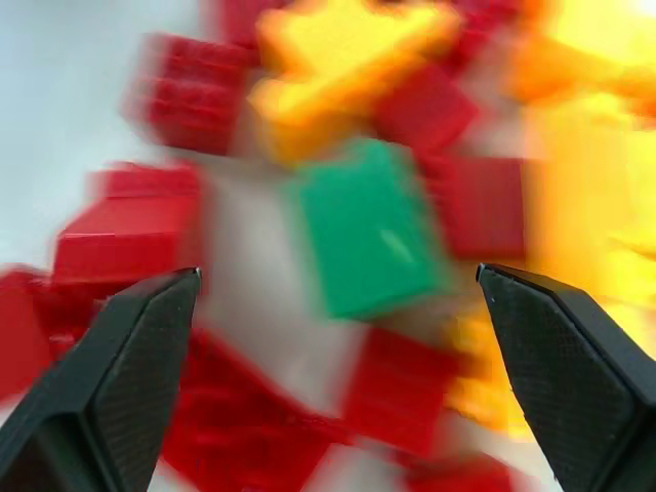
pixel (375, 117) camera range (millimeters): 124
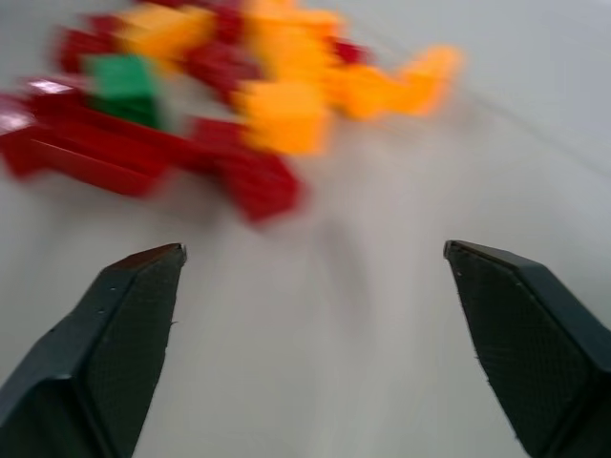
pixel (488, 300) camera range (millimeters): 83
